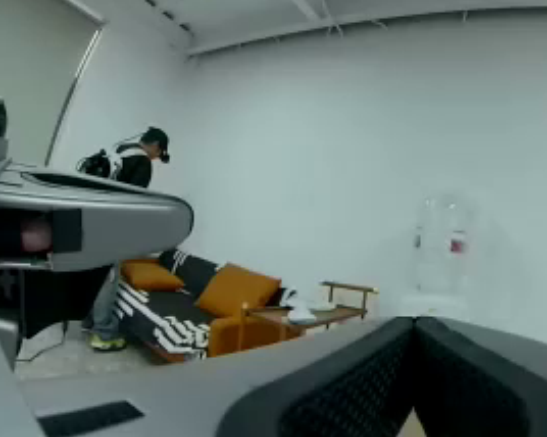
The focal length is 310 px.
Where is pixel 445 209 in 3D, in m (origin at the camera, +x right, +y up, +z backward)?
(0.748, 0.023, -1.227)

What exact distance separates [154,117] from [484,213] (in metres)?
3.308

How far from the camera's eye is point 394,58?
186.3 centimetres

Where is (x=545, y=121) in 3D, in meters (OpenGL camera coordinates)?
(1.438, 0.510, -1.163)

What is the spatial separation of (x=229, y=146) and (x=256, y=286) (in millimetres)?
1287

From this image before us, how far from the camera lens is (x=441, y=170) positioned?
156.3 centimetres

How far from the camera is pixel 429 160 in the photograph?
1.617 metres

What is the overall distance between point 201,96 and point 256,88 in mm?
818

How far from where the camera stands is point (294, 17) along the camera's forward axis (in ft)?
7.894

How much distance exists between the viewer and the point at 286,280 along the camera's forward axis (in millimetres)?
2199

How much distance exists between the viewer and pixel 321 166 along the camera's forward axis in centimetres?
213.1

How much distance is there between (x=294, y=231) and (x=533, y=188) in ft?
5.108

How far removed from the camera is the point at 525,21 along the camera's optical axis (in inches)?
49.16

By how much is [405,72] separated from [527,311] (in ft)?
5.535

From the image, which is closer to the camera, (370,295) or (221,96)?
(370,295)

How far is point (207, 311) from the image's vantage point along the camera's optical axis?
2.213 metres

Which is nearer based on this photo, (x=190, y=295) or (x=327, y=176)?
(x=327, y=176)

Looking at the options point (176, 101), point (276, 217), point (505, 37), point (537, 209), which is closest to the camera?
point (537, 209)

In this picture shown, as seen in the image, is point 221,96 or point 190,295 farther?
point 221,96

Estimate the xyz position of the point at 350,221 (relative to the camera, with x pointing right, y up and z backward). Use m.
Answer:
(0.467, -0.025, -1.929)

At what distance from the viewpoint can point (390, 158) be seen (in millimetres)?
1790

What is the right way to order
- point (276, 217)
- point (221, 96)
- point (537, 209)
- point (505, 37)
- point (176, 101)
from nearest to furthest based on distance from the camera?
point (537, 209) < point (505, 37) < point (276, 217) < point (221, 96) < point (176, 101)

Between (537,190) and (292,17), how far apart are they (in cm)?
240.2
